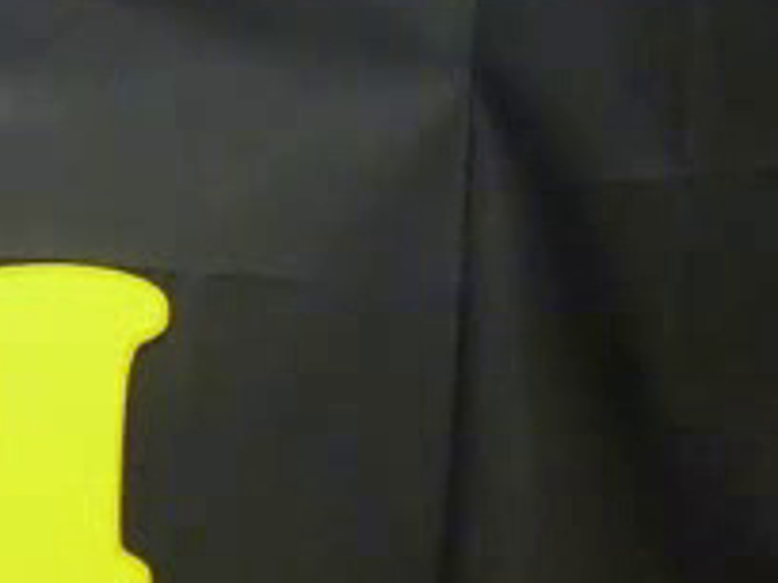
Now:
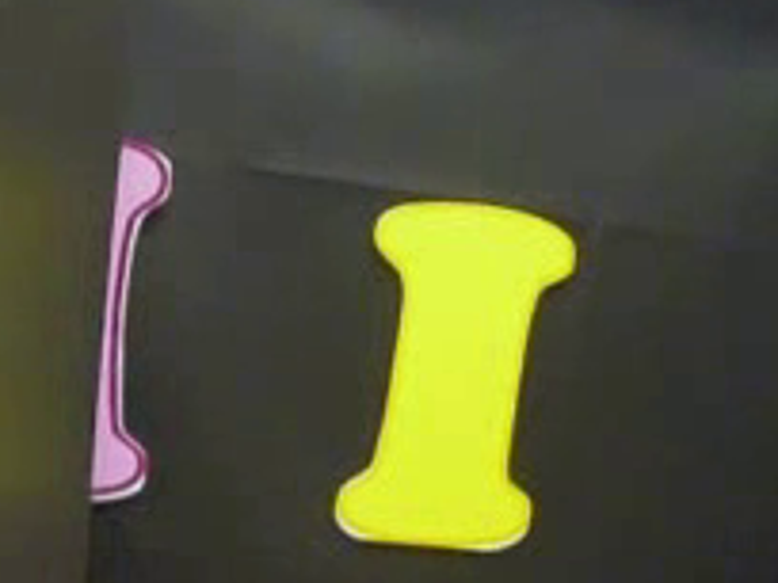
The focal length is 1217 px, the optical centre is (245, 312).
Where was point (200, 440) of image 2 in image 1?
out of view
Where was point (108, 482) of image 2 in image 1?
out of view
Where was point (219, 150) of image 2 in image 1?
out of view
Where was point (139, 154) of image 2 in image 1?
out of view
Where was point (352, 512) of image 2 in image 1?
out of view
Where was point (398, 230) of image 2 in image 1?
out of view
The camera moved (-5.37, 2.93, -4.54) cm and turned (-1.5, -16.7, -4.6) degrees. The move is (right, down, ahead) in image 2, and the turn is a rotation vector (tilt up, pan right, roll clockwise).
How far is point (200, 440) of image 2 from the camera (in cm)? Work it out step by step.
Same point in image 1: out of view, so can't triangulate
Estimated depth ≈ 92.8 cm
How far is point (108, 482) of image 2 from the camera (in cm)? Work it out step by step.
Same point in image 1: out of view, so can't triangulate
Estimated depth ≈ 92.5 cm
